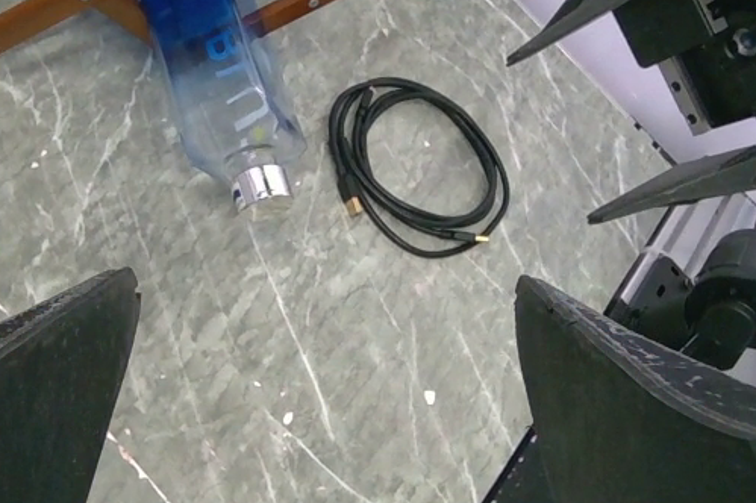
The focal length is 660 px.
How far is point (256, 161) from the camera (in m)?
0.385
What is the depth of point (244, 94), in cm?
38.0
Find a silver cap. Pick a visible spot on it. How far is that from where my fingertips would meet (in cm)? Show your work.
Where the fingertips would meet: at (324, 288), depth ≈ 14.9 cm
Silver cap: at (261, 184), depth ≈ 37.9 cm
Forward = object depth - fingertip depth = 37.9 - 14.9 = 23.0 cm
Right of the fingertips ≈ -4.6 cm
Down from the fingertips ≈ -3.3 cm
Distance = sqrt(forward^2 + right^2 + down^2) = sqrt(23.0^2 + (-4.6)^2 + (-3.3)^2) = 23.7 cm
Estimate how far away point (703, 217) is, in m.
0.688
